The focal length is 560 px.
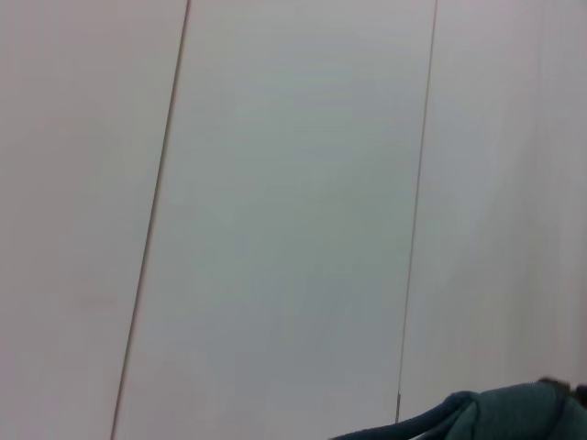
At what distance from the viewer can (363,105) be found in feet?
2.099

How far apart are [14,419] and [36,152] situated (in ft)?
0.610

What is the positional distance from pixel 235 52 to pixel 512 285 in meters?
0.596

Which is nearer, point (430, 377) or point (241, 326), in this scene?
point (241, 326)

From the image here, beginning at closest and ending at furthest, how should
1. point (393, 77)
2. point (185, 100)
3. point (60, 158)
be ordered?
point (60, 158)
point (185, 100)
point (393, 77)

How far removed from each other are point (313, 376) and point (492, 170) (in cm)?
45.3

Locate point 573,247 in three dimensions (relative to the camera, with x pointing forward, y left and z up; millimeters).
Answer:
(1052, -533, -46)

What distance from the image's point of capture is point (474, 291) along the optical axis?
0.801 m

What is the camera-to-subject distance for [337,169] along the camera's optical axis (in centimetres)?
60.8

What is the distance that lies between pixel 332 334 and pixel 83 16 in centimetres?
38.2

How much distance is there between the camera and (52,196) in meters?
0.407

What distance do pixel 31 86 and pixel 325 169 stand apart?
297 millimetres

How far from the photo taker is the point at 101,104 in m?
0.432

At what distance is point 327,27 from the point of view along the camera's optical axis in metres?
0.603

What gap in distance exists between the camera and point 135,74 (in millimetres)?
452

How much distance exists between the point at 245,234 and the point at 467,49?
0.481 metres

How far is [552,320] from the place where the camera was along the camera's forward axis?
0.982 meters

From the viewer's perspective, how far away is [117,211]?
0.438m

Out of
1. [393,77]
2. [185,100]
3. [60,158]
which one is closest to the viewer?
[60,158]

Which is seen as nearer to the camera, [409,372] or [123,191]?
[123,191]

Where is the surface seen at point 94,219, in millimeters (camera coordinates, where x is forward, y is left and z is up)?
(426, 146, 2)

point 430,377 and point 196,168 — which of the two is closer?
point 196,168

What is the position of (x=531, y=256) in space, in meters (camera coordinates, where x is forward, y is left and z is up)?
(0.928, -0.401, -0.056)
